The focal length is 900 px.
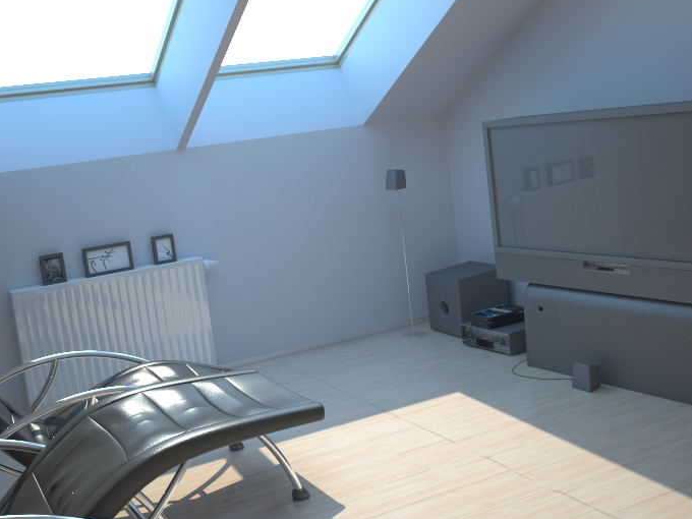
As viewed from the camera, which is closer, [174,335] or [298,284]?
[174,335]

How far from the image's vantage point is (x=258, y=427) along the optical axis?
2743 millimetres

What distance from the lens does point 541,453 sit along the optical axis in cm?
409

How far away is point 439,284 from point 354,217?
76 centimetres

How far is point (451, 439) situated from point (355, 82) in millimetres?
2934

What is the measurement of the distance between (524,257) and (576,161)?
27.8 inches

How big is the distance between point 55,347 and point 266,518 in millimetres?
2250

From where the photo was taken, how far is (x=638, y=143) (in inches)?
178

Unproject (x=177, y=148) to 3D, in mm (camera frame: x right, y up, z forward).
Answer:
(-1084, 717, 5738)

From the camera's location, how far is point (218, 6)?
469 centimetres

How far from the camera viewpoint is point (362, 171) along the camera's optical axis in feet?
21.0

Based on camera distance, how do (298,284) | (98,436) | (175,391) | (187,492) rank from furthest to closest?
(298,284) → (187,492) → (175,391) → (98,436)

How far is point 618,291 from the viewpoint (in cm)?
478

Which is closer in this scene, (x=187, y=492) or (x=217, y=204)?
(x=187, y=492)

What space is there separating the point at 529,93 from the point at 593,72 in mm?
579

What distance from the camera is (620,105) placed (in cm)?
517

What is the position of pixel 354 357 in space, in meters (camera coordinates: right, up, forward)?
(0.05, -0.65, 5.99)

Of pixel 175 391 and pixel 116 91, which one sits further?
pixel 116 91

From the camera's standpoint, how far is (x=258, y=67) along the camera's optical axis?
6.25m

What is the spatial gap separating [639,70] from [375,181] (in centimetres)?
207

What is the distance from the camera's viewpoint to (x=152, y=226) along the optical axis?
18.7ft

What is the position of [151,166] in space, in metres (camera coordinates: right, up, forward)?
(-1.24, 0.59, 5.68)

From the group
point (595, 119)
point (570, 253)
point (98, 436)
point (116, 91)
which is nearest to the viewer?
point (98, 436)
